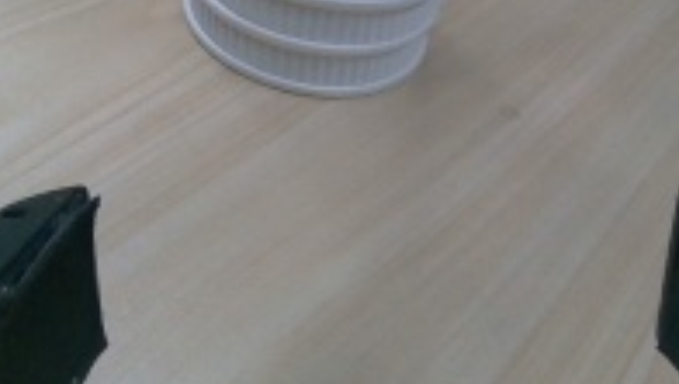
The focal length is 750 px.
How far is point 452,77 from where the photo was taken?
23.9 centimetres

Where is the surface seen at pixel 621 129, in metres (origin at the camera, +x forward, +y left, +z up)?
(0.239, -0.088, 0.020)

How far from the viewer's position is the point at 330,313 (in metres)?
0.170

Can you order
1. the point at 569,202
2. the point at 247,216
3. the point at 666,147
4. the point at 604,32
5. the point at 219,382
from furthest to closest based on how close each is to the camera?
the point at 604,32, the point at 666,147, the point at 569,202, the point at 247,216, the point at 219,382

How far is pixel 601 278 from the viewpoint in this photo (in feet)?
0.640

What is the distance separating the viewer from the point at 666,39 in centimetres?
28.3

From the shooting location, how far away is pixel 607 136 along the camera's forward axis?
23.5 cm

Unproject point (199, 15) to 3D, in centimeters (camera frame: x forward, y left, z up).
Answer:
(21.8, 4.1, 5.2)

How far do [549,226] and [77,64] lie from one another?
13.6 cm

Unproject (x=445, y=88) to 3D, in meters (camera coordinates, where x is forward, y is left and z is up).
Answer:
(0.235, -0.032, 0.032)

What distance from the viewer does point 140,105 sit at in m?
0.201

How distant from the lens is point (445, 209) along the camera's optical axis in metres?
0.200

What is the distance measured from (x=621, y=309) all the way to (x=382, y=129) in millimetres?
79

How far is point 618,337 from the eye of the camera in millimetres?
183

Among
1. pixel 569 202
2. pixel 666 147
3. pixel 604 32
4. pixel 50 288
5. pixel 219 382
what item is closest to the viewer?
pixel 50 288

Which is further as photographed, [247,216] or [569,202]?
[569,202]

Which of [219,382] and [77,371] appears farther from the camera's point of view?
[219,382]

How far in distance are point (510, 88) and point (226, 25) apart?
0.093 m

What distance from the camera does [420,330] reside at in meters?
0.173

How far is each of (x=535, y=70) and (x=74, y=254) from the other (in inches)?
7.65

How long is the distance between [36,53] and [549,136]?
151mm

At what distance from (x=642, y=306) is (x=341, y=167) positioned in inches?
3.30

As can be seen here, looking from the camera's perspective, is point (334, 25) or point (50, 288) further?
point (334, 25)
